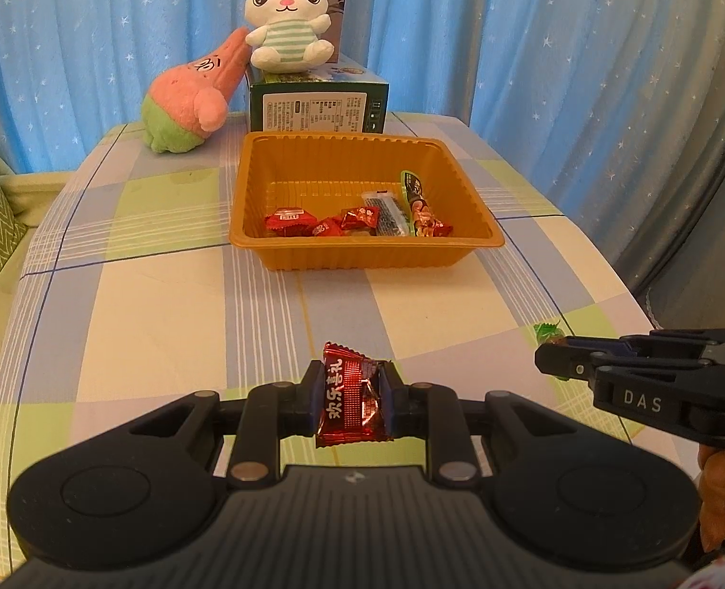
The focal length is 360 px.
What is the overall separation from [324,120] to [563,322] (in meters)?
0.422

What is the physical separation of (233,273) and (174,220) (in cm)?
12.2

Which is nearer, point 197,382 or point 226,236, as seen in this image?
point 197,382

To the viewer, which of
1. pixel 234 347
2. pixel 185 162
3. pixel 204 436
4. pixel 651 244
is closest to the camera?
pixel 204 436

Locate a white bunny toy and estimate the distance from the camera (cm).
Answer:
[287, 27], 38.1 cm

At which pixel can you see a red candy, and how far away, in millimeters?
(351, 400), 144 millimeters

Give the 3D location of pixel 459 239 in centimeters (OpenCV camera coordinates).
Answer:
(9.5, -5.3, 33.7)

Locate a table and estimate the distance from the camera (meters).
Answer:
(163, 304), 0.308 meters

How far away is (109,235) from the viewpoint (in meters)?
0.353

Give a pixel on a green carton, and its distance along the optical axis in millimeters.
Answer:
(318, 104), 452 millimeters

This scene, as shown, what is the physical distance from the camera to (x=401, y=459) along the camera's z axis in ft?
0.829

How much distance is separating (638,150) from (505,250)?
0.851m

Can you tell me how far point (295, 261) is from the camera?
1.129ft

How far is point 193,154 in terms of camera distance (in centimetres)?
49.1

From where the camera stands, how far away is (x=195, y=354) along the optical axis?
28.3 cm

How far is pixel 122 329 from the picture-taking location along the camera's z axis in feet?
0.924

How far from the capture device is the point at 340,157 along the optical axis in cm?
44.8

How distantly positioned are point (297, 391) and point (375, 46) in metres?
0.825

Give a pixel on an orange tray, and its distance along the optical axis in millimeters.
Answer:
(364, 258), 355 millimeters

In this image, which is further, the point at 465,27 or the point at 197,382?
the point at 465,27

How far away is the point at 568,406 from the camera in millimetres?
296

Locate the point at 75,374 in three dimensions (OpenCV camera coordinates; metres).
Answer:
(-0.261, 0.075, 0.240)
